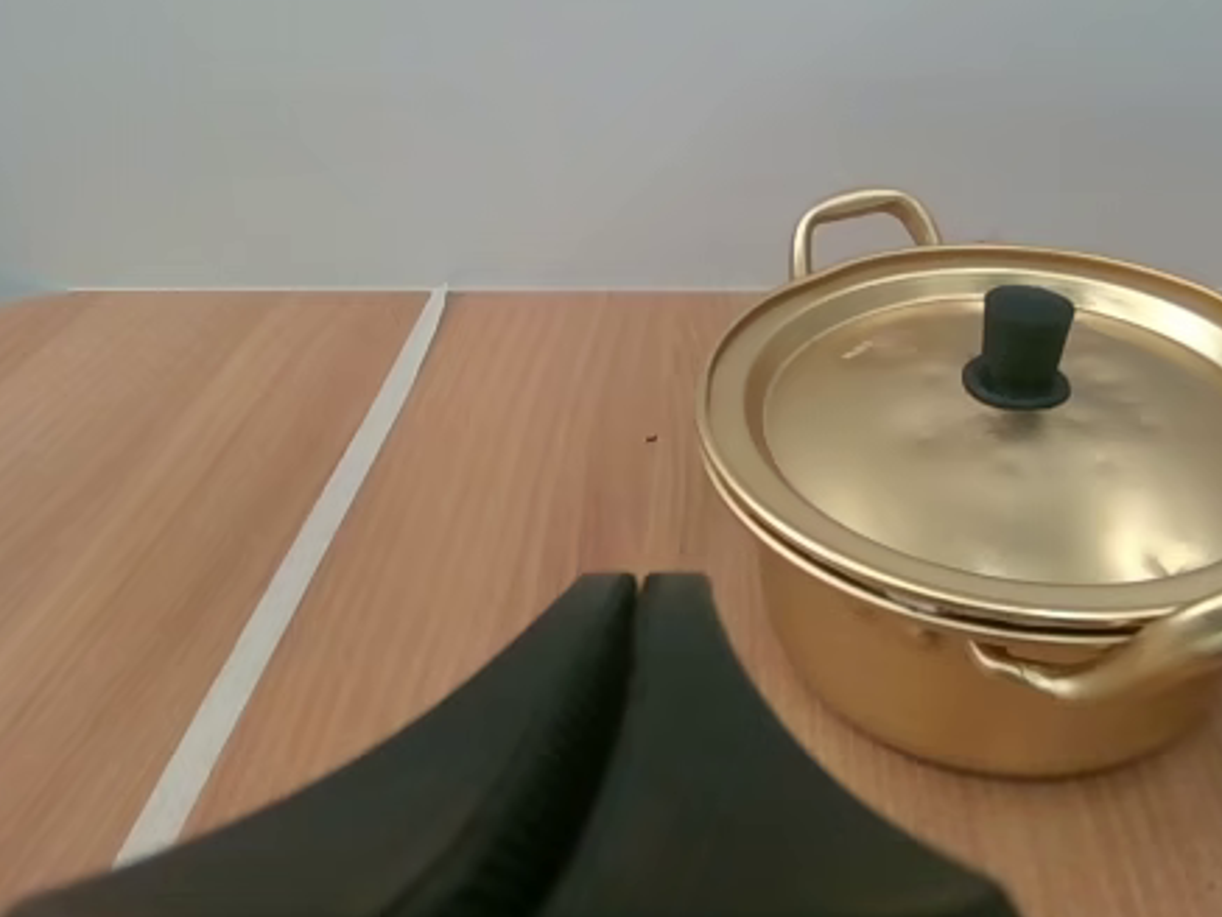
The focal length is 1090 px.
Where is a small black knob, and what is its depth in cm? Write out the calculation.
Pixel: (1013, 373)
Endpoints: (1015, 409), (1020, 286)
Size in the image = sqrt((1020 - 1015)**2 + (409 - 286)**2) = 123 px
Physical size ~ 3.1 cm
Distance = focal length * physical size / size in the image = 1090 * 3.1 / 123 = 27.5 cm
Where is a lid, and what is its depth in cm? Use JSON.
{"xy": [1033, 437], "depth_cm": 26.5}
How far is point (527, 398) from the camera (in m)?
0.423
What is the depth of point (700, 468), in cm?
38.4
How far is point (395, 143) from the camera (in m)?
0.463
